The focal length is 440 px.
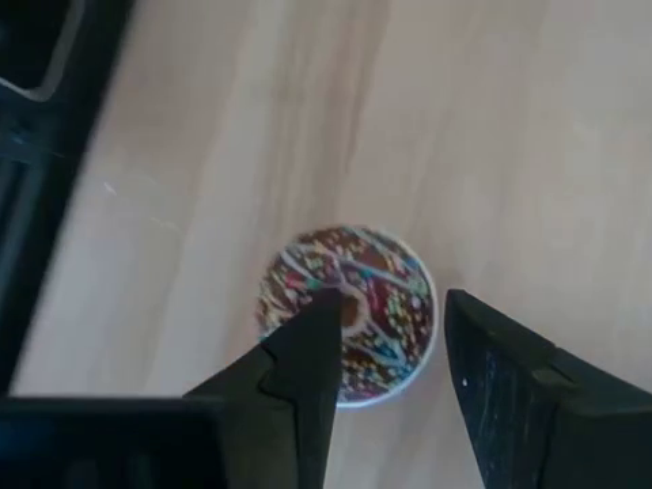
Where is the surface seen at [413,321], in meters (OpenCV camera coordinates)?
(0.023, 0.020, 0.114)

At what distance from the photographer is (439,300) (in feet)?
0.409

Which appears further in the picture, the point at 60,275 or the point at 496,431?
the point at 60,275

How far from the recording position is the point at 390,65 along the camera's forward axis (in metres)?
0.137

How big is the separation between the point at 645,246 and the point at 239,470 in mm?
122

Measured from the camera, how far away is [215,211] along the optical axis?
5.70 inches

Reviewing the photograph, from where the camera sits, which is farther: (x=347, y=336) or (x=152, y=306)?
(x=152, y=306)

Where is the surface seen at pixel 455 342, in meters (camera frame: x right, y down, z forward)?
(0.029, 0.022, 0.095)

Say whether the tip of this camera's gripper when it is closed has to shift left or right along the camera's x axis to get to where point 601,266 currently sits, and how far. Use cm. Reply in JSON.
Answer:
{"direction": "right", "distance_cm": 5.7}

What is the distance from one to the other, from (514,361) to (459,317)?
0.023 metres

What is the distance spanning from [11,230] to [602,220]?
192mm

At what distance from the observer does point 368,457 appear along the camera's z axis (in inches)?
4.85

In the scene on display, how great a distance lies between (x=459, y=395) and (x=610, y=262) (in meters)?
0.060

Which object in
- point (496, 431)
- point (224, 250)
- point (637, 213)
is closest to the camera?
point (496, 431)

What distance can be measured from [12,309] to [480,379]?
156 millimetres

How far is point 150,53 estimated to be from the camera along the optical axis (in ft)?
0.522

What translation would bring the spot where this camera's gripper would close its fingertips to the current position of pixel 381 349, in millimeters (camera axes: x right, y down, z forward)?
(-4, 9, 6)

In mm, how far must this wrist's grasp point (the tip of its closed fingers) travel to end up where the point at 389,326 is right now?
7

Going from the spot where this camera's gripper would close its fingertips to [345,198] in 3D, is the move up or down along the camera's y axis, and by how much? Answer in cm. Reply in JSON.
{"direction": "up", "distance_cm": 3.2}

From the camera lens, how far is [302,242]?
0.410 ft

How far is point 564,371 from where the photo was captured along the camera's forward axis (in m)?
0.065

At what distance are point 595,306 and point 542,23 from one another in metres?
0.085

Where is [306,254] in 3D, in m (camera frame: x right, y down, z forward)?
(-0.005, 0.003, 0.123)

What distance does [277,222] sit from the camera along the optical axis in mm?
139

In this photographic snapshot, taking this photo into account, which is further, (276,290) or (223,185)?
(223,185)

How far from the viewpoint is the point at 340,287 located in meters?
0.119

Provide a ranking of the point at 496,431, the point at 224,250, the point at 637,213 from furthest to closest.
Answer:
the point at 224,250 > the point at 637,213 > the point at 496,431
